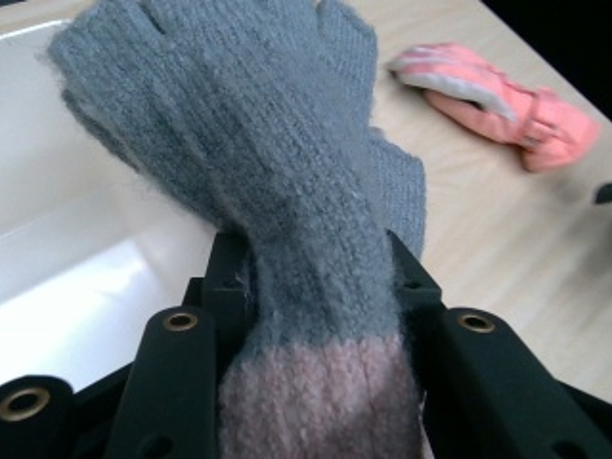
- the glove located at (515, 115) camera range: 40.5 cm.
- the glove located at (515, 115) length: 19.5 cm.
